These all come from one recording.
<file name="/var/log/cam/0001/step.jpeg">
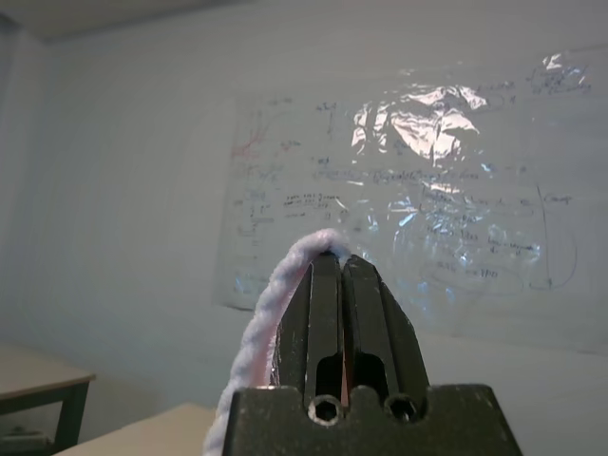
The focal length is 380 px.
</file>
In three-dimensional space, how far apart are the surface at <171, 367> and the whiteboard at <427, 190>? About 112.6 centimeters apart.
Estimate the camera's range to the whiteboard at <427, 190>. Looks like 113.6 centimeters.
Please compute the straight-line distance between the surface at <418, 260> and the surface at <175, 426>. The distance is about 78.8 centimeters.
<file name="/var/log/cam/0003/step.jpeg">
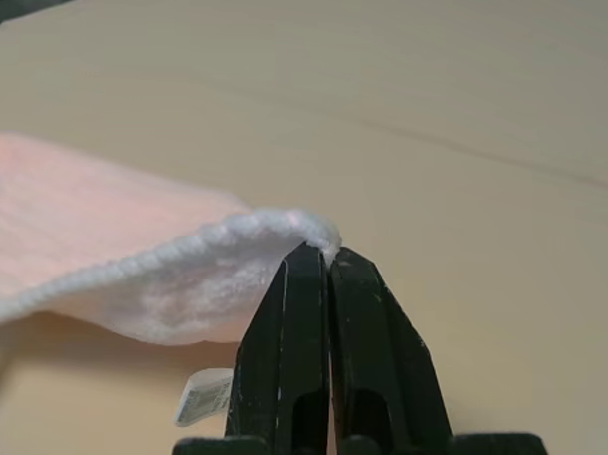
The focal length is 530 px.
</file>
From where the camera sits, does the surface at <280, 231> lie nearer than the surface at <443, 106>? yes
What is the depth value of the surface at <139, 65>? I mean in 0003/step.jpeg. It's roughly 57.1 centimeters from the lens.
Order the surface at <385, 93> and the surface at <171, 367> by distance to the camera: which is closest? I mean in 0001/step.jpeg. It's the surface at <385, 93>.
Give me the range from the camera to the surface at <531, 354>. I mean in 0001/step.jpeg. Depth: 97.0 centimeters.
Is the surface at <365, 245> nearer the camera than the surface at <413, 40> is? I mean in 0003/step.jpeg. yes
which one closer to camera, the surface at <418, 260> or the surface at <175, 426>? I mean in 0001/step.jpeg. The surface at <175, 426> is nearer the lens.
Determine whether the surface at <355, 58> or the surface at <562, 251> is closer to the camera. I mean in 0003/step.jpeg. The surface at <562, 251> is in front.
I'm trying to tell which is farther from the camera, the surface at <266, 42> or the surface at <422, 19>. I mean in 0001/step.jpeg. Looks like the surface at <266, 42>.
